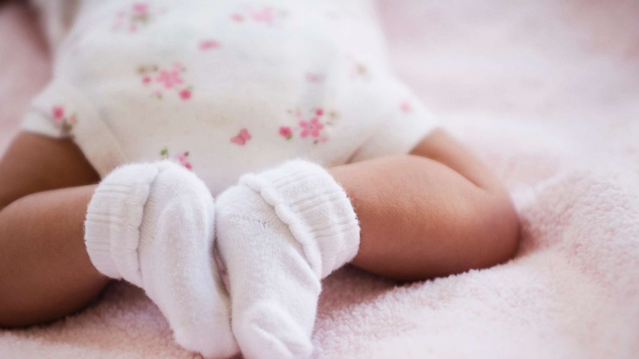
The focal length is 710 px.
(1) how long is the sock cuff at (120, 218)
Roughly is fine. Write numbers in words.
Solution: five centimetres
(2) Not the pixel distance, the real one: how far is the sock cuff at (120, 218) from the sock toe at (271, 339)? Roughly is fine. Write numbers in words.
Solution: nine centimetres
(3) distance camera the sock cuff at (120, 218)
Roughly is fine. Write numbers in words.
Solution: thirty-two centimetres
